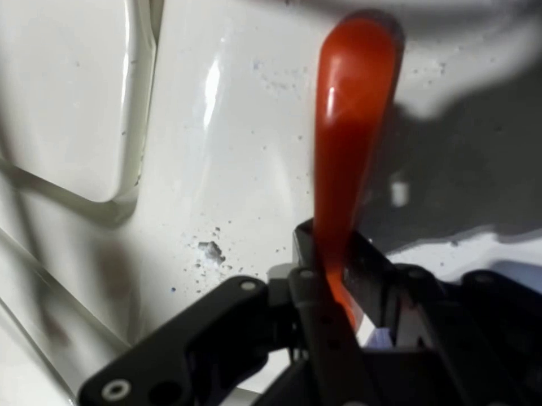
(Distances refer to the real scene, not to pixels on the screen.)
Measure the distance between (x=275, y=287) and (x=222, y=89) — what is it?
0.229ft

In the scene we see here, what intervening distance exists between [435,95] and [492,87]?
0.017 metres

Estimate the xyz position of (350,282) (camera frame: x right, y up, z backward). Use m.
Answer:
(0.030, -0.030, -0.158)

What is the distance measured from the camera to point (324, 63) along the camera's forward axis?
0.123 meters

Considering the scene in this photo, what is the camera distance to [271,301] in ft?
0.395

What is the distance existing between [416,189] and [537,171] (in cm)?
4.1

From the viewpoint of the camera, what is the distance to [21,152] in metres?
0.220

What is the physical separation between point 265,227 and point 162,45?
0.079 m

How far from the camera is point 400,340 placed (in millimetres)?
112

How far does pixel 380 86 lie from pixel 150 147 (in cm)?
9.2

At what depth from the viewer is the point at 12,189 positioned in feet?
0.790

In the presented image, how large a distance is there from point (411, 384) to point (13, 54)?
0.206 meters

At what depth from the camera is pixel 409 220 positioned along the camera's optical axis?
0.166 metres

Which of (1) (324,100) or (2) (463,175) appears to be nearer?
(1) (324,100)

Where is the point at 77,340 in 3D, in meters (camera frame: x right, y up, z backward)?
(-0.121, -0.086, -0.255)

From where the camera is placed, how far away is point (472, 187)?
6.10 inches

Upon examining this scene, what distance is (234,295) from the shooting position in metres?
0.115

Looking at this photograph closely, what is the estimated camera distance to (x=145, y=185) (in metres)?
0.175

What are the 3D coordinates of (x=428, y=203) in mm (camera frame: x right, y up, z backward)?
(60, 0, -160)

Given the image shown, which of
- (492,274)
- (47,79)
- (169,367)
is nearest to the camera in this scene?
(169,367)

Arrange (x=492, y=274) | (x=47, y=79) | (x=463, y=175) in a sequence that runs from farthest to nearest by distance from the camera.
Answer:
(x=47, y=79), (x=463, y=175), (x=492, y=274)

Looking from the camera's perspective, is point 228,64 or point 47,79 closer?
point 228,64
